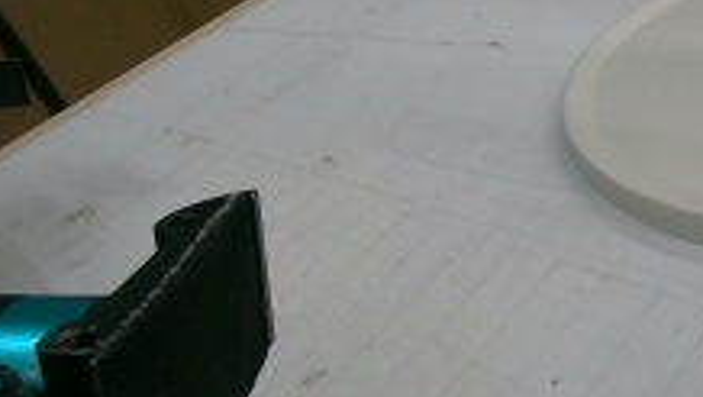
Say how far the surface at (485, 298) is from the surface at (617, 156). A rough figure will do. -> Around 7cm.
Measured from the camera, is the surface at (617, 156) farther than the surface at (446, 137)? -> No.
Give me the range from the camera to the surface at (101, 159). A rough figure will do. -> Around 49cm.
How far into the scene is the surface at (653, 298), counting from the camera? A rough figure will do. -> Around 20cm.
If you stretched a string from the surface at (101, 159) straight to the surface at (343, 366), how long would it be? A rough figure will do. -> Around 31cm.
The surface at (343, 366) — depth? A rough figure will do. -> Around 24cm.
